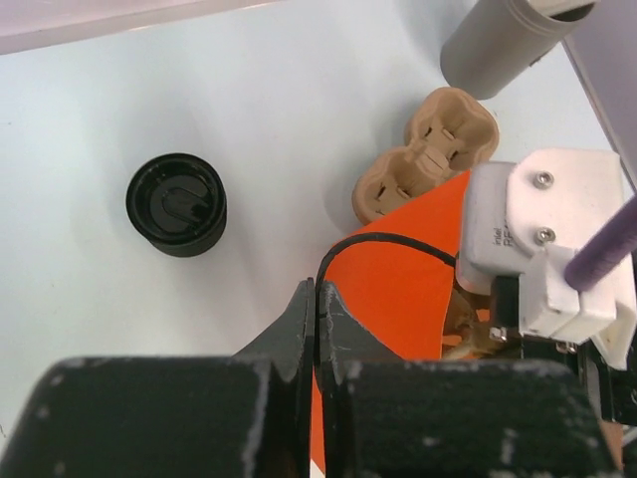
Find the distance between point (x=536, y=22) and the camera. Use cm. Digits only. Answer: 41.6
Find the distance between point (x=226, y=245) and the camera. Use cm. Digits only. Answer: 44.9
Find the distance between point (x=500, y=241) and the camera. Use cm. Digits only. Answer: 12.0
